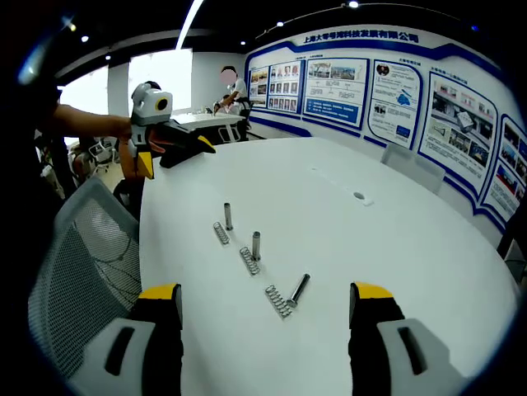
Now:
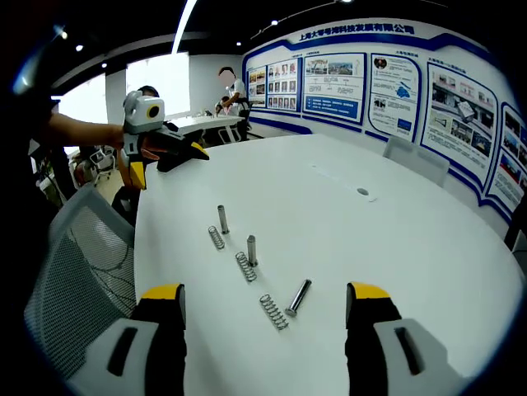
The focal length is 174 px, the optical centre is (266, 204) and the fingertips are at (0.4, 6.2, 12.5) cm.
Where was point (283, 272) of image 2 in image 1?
[285, 266]
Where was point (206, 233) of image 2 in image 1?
[211, 229]
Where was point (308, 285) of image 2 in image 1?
[307, 279]
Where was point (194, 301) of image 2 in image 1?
[199, 294]
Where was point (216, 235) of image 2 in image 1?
[221, 231]
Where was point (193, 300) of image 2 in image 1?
[198, 292]
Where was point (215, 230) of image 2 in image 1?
[220, 226]
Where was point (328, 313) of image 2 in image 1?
[325, 305]
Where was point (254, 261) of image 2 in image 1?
[258, 256]
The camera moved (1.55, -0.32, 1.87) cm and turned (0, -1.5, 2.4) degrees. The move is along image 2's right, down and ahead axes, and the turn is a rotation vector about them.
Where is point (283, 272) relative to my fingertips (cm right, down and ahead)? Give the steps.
In image 1: (285, 266)
Lens distortion: small
With the camera's turn undone = (285, 266) rotated by (0, 1.5, -2.4) degrees = (292, 265)
Parallax in x = 292 - 283 = 9 px, too small to triangulate
Depth: about 24.9 cm
Right of the camera: about 2.6 cm
Down from the camera: about 10.4 cm
From the fingertips = (right, down, depth) - fingertips = (2.6, 10.4, 24.9) - (0.4, 6.2, 12.5) = (2.2, 4.2, 12.4) cm
Between the fingers? no
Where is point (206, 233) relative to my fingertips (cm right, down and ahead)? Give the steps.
In image 1: (211, 229)
Lens distortion: too large to triangulate
Depth: about 31.8 cm
Right of the camera: about -11.6 cm
Down from the camera: about 5.7 cm
From the fingertips = (right, down, depth) - fingertips = (-11.6, 5.7, 31.8) - (0.4, 6.2, 12.5) = (-12.0, -0.5, 19.3) cm
Between the fingers? no
